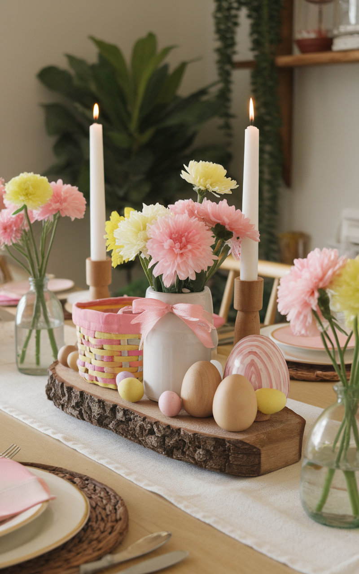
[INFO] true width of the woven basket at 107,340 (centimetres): 8.0
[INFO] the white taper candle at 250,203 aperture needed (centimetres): 1.9
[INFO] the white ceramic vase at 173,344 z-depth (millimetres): 1092
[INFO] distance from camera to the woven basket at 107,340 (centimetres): 115.6
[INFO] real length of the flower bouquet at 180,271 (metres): 0.284
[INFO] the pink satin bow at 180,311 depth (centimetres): 107.2
